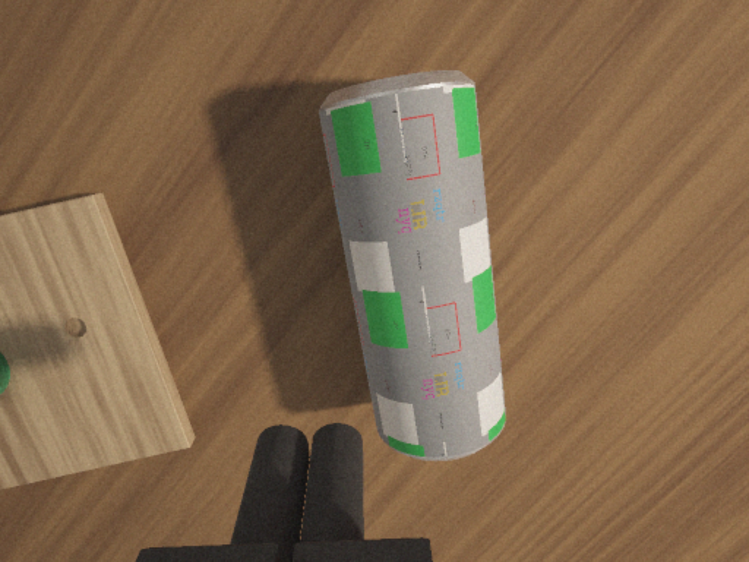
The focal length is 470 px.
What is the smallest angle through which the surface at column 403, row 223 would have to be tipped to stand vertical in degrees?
77
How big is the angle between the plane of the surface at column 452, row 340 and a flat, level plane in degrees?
11
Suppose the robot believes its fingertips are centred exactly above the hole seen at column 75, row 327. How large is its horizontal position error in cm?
10.4
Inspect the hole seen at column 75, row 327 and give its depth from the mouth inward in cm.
0.4
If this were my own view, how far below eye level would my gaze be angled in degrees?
74
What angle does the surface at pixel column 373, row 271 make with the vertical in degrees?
49
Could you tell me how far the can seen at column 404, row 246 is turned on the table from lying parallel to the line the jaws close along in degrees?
82
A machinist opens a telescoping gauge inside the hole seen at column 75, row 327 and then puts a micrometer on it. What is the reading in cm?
0.9
